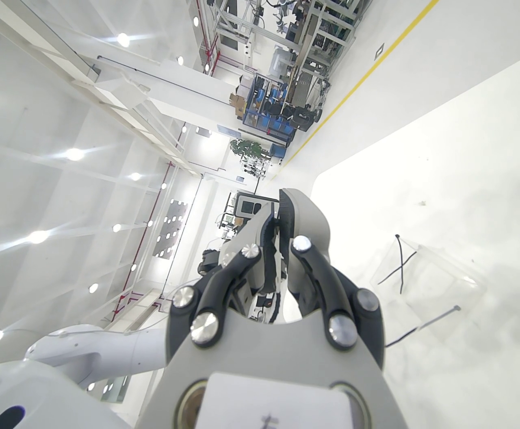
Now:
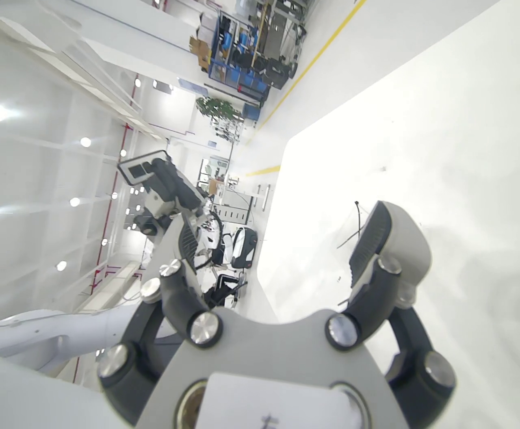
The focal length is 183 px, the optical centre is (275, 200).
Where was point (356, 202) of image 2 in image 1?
[396, 235]
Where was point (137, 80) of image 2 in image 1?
[184, 127]
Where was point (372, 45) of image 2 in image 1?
[394, 92]
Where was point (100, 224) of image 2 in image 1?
[133, 250]
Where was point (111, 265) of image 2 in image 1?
[135, 291]
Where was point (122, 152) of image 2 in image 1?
[163, 185]
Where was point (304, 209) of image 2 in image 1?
[336, 242]
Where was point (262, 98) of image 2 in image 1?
[288, 139]
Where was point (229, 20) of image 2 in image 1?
[263, 79]
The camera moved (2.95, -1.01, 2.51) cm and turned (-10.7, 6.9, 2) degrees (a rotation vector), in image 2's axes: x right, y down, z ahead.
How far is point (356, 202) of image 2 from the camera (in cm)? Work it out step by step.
Match in image 1: (396, 235)
Lens distortion: small
Without the rotation = (396, 235) rotated by (10.7, -6.9, -2) degrees = (365, 196)
Shift in x = 365 - 356 = 9 px, too small to triangulate
Estimated depth ≈ 33.1 cm
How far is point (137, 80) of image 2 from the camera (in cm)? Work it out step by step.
Match in image 1: (184, 127)
Lens distortion: small
Without the rotation = (184, 127) rotated by (10.7, -6.9, -2) degrees = (139, 80)
Shift in x = 139 - 137 = 2 px, too small to triangulate
Estimated depth ≈ 543.7 cm
